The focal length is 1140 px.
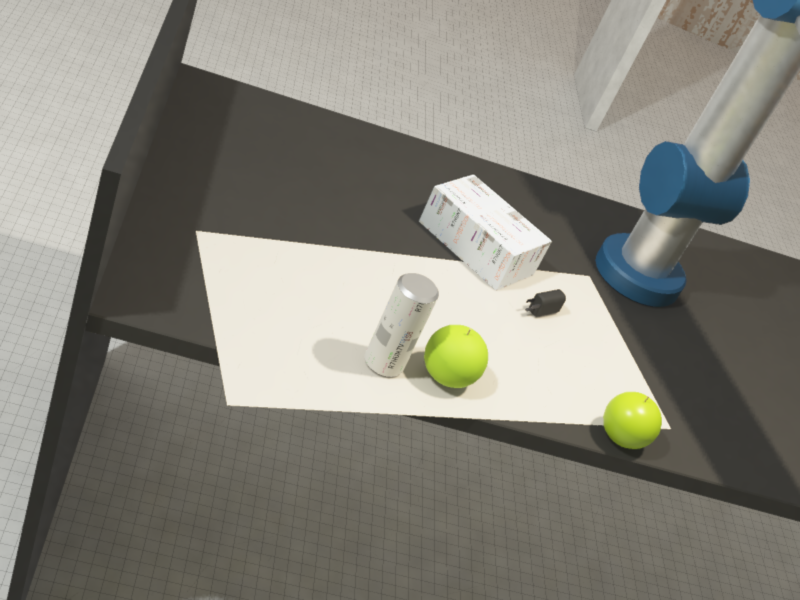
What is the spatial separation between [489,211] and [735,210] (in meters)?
0.361

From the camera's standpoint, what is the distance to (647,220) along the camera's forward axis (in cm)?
172.0

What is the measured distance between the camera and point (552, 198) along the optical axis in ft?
6.237

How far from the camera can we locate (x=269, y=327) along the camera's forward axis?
1.419 m

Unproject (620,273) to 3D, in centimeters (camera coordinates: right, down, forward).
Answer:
(33.5, -4.0, 173.6)

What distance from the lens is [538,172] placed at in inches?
134.38

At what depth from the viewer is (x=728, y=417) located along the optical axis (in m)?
1.608

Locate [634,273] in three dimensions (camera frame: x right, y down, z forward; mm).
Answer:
(358, -40, 1743)

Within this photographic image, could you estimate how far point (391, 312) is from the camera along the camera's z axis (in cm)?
136.8

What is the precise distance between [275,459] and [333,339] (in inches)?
32.22

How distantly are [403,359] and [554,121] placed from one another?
2439 mm

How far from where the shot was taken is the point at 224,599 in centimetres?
193.0

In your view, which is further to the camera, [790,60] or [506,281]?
[506,281]

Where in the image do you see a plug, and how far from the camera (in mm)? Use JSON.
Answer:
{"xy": [546, 302], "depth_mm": 1610}

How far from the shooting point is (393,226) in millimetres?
1679

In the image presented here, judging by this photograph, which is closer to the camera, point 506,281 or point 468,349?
point 468,349

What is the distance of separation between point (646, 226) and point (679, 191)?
109 millimetres

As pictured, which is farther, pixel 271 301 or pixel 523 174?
pixel 523 174
